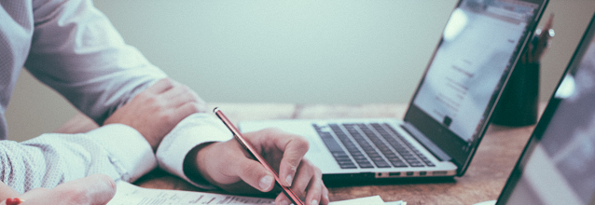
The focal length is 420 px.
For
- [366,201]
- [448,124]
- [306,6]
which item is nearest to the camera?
[366,201]

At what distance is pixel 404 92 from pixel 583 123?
5.96ft

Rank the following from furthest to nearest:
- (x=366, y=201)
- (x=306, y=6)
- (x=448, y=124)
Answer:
1. (x=306, y=6)
2. (x=448, y=124)
3. (x=366, y=201)

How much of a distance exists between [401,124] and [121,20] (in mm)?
1496

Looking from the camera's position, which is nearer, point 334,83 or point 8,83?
point 8,83

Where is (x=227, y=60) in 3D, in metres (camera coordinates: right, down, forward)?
(-0.33, -0.20, 1.98)

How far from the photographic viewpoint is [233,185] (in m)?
0.55

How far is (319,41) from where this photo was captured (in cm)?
198

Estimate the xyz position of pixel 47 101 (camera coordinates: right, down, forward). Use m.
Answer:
(-1.18, -0.01, 1.97)

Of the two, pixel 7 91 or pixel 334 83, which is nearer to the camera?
pixel 7 91

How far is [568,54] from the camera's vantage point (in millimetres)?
2033

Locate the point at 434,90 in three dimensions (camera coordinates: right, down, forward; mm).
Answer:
(256, -22, 782)

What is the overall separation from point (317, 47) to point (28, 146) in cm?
155

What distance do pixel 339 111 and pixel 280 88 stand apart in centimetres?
107

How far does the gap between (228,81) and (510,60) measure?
155 centimetres

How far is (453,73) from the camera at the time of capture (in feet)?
2.41

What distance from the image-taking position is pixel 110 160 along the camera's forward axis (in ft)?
1.94

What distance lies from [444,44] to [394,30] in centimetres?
121

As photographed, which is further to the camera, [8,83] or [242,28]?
[242,28]

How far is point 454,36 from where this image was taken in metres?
0.78

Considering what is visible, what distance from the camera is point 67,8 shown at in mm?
844

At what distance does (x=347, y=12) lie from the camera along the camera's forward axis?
6.38 feet

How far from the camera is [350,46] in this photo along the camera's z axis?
6.57 feet
